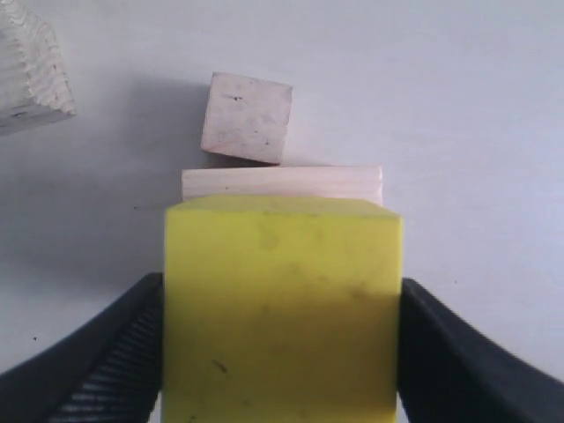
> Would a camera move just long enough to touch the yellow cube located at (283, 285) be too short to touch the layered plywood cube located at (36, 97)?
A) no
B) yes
B
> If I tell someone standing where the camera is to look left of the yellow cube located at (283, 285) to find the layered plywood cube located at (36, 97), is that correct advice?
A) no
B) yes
B
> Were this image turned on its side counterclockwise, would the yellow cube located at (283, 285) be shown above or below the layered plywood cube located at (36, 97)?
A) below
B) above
B
